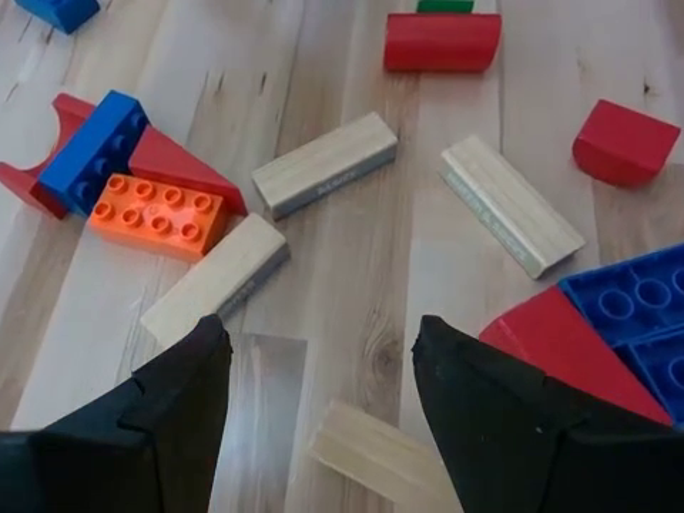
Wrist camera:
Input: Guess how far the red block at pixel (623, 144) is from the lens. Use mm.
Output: 217 millimeters
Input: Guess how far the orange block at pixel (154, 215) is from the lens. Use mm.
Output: 232 millimeters
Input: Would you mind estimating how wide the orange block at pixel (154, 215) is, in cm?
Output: 3.4 centimeters
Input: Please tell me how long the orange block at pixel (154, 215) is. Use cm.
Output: 6.5 centimeters
